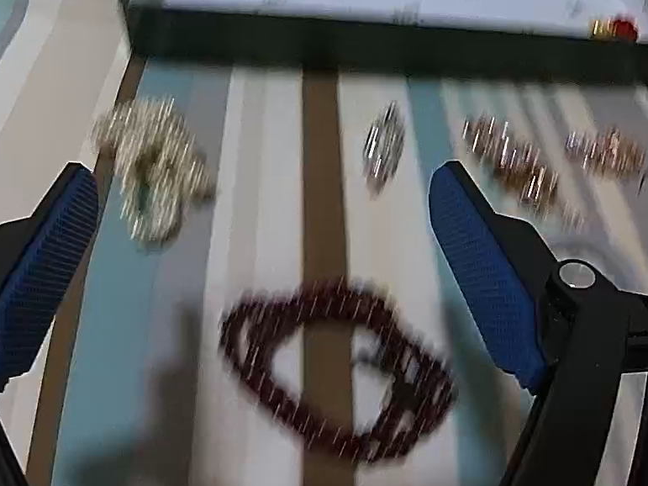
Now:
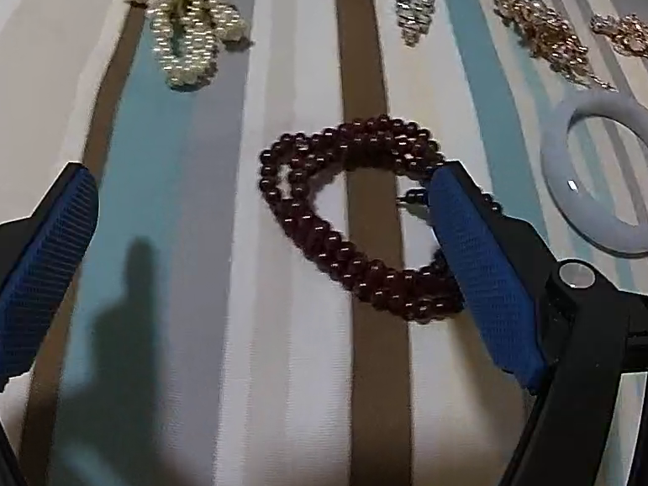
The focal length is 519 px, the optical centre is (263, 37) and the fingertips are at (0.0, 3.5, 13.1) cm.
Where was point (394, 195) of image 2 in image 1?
[348, 357]
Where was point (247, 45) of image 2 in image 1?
[212, 198]
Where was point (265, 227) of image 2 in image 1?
[225, 383]
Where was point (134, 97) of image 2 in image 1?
[103, 257]
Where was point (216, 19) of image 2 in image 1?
[181, 173]
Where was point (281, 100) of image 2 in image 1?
[244, 258]
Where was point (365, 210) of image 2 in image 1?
[320, 369]
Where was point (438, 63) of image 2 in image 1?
[402, 212]
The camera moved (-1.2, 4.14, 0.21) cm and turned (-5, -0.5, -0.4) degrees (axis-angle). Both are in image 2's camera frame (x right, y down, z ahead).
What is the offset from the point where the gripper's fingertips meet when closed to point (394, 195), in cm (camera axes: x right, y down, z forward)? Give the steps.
Match in image 1: (348, 357)
Lens distortion: too large to triangulate
Estimated depth: about 15.1 cm
Right of the camera: about 4.0 cm
Down from the camera: about 4.9 cm
Offset = (right, down, depth) - fingertips = (4.0, 4.9, 15.1) - (0.0, 3.5, 13.1) = (4.0, 1.4, 2.0) cm
If I closed now, would that point be between the fingertips? no
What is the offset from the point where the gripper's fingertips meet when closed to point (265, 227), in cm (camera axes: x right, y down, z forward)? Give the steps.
Match in image 1: (225, 383)
Lens distortion: too large to triangulate
Estimated depth: about 14.2 cm
Right of the camera: about 0.1 cm
Down from the camera: about 5.5 cm
Offset = (right, down, depth) - fingertips = (0.1, 5.5, 14.2) - (0.0, 3.5, 13.1) = (0.1, 2.0, 1.1) cm
If I closed now, would that point be between the fingertips? no
